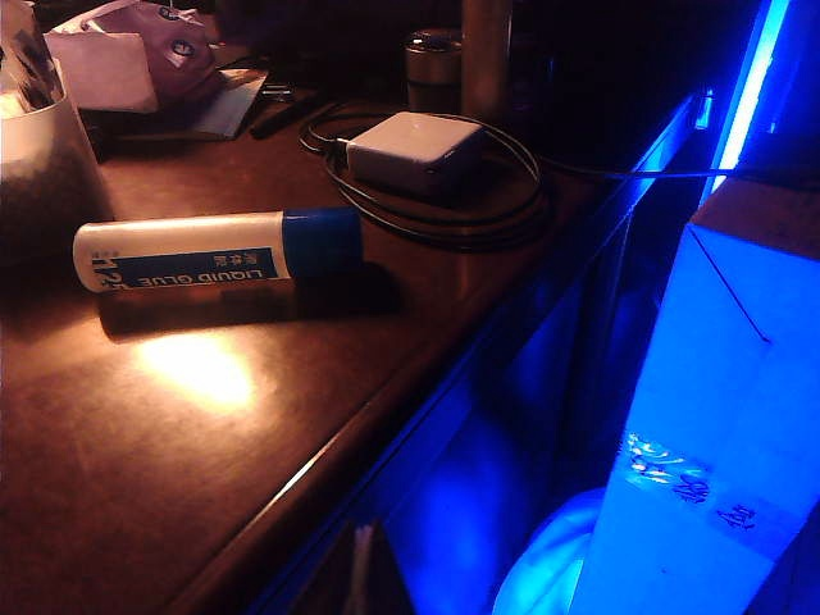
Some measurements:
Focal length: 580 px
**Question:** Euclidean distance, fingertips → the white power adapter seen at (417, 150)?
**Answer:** about 346mm

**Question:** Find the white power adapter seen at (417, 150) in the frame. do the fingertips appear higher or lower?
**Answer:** lower

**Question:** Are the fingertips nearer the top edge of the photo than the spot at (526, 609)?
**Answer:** yes

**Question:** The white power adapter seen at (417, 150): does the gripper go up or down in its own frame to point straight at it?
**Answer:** down

